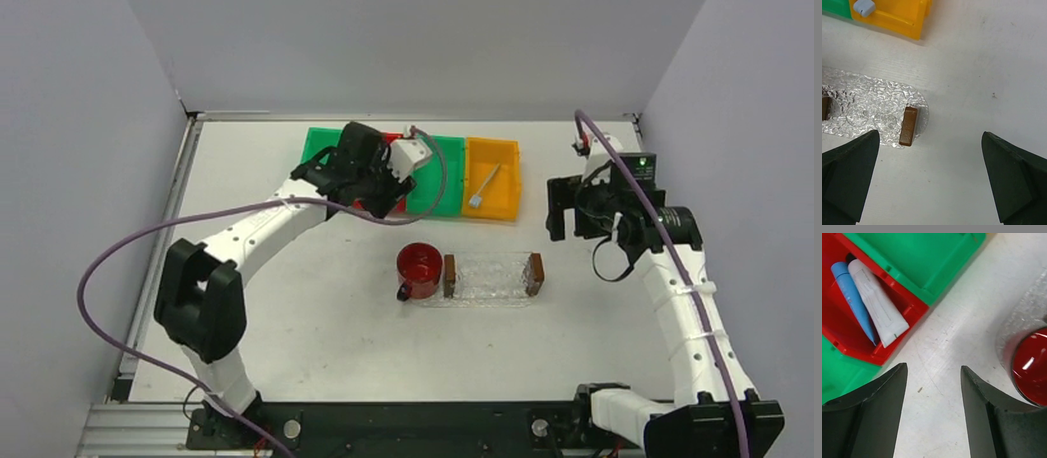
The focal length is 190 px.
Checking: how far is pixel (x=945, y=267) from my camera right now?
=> 24.2 centimeters
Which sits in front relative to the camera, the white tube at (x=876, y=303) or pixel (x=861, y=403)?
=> pixel (x=861, y=403)
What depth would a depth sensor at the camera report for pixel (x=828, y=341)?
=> 25.4 centimeters
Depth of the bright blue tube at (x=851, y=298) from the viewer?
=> 28.5 centimeters
